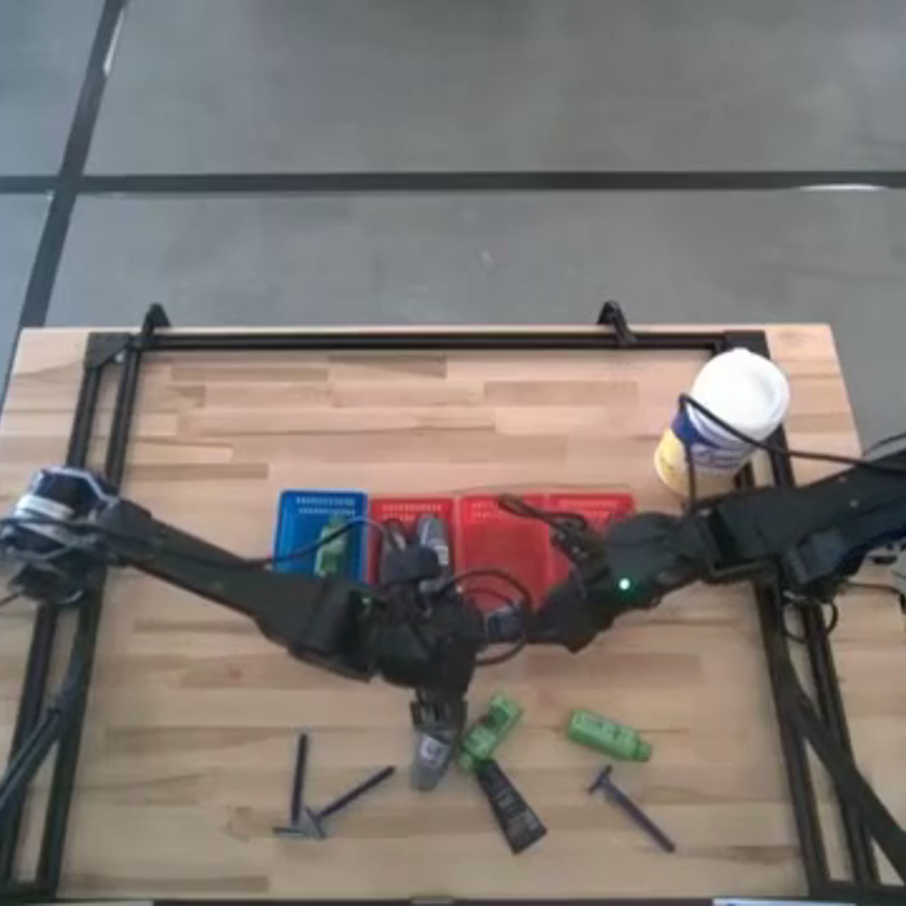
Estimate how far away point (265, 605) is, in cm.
66.9
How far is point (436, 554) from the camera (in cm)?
83.1
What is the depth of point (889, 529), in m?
0.82
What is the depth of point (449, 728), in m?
0.78
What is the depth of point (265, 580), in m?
0.68
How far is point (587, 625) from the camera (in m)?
0.74
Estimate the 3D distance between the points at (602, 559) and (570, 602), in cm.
7.3
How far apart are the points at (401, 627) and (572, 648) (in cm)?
16.3
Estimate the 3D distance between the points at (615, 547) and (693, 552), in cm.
7.7
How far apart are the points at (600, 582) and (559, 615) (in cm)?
7.4
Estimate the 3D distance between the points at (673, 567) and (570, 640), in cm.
11.6
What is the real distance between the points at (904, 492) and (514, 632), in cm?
37.6
